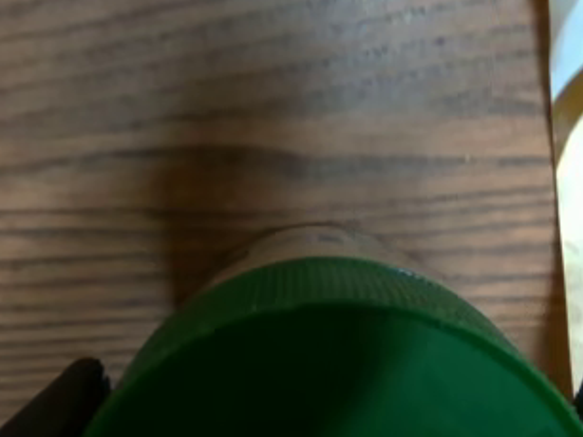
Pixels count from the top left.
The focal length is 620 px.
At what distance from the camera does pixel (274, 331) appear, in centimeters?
Pixel (274, 331) sits 7.0 centimetres from the camera.
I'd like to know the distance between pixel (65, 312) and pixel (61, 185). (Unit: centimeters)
Taking depth into account, pixel (65, 312) and pixel (61, 185) are 3.2 centimetres apart.
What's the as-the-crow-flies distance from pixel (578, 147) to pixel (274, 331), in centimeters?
The direct distance between pixel (578, 147) and pixel (274, 331) works out to 10.4 centimetres.
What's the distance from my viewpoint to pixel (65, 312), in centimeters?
The range from the camera to pixel (65, 312) is 15.4 centimetres.
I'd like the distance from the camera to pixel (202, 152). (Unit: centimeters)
Relative to the camera, pixel (202, 152) sits at a depth of 14.6 centimetres.
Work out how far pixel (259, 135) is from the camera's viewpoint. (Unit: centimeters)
Along the camera's viewing axis, pixel (259, 135) is 14.6 centimetres out.
